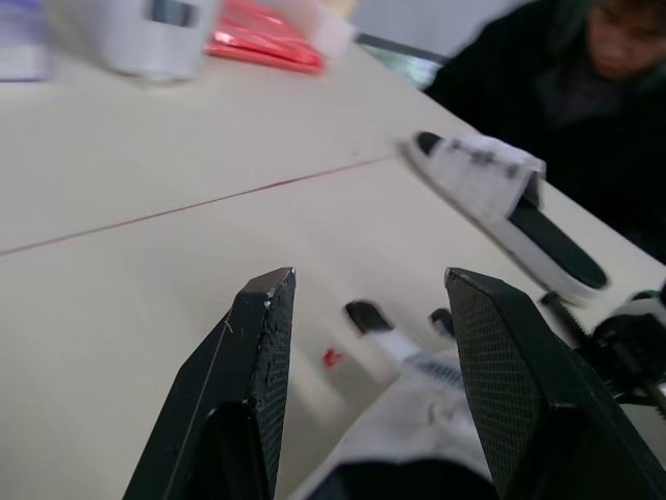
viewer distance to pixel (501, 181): 0.410 meters
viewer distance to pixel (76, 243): 0.206 meters
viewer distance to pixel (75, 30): 0.351 meters
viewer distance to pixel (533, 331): 0.068 meters
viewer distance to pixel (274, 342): 0.076 meters
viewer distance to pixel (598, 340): 0.247 meters
